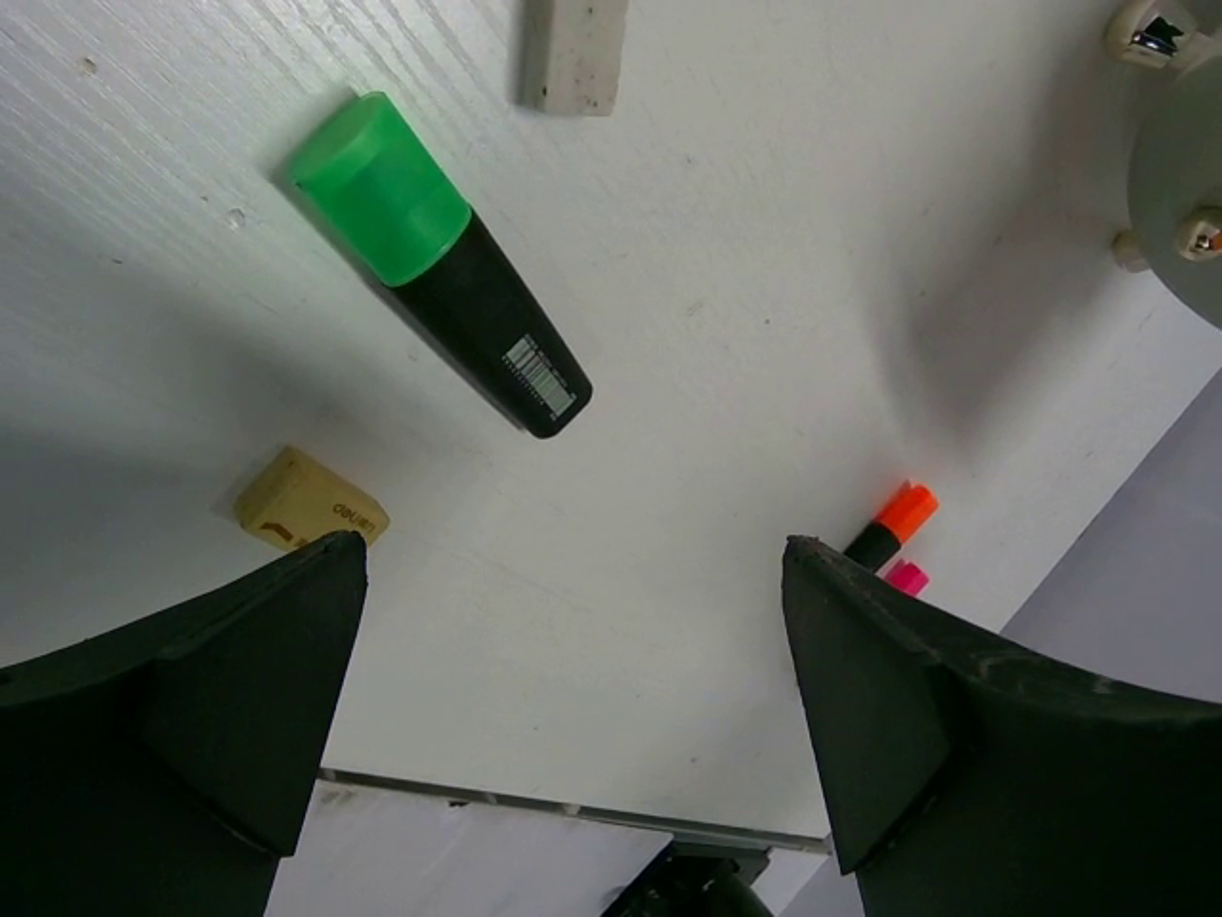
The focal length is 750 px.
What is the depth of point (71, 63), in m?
0.129
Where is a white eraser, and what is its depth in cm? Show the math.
Location: (575, 37)
Endpoints: (525, 55), (618, 59)
Span in the image = sqrt((618 - 525)^2 + (59 - 55)^2) = 93 px
Physical span ≈ 2.2 cm
Distance from the camera = focal length * physical span / span in the image = 750 * 2.2 / 93 = 17.7 cm
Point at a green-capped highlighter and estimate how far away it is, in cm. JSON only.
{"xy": [363, 167], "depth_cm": 15.1}
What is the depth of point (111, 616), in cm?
18.4
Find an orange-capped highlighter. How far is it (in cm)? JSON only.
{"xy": [913, 501], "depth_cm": 41.5}
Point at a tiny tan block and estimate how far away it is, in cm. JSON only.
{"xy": [298, 501], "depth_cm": 18.6}
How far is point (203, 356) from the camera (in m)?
0.166
